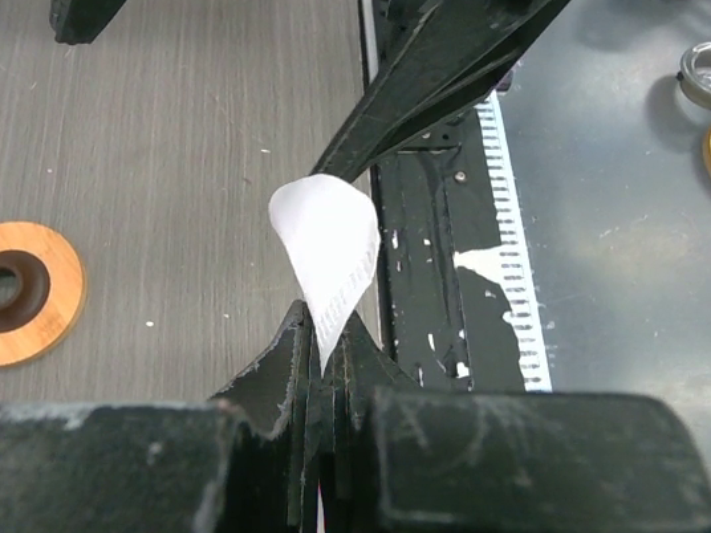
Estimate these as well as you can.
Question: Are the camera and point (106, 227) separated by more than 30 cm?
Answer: yes

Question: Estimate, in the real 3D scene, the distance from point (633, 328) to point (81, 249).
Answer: 48.0 cm

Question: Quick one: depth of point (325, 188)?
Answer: 14.8 cm

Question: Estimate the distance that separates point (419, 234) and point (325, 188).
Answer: 32.7 cm

